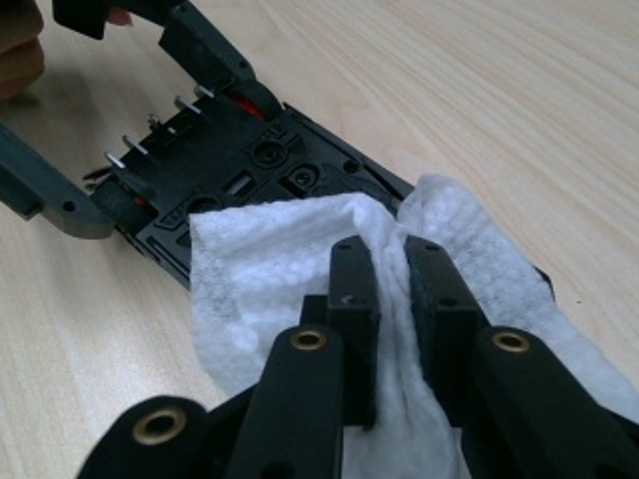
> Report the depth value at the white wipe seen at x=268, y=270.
Around 93 mm
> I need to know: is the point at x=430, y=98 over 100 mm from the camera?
Yes
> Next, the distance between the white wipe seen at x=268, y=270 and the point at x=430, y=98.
Around 145 mm
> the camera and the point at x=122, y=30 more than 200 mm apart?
Yes
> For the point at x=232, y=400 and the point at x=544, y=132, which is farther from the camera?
The point at x=544, y=132
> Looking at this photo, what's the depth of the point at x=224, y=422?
Around 61 mm
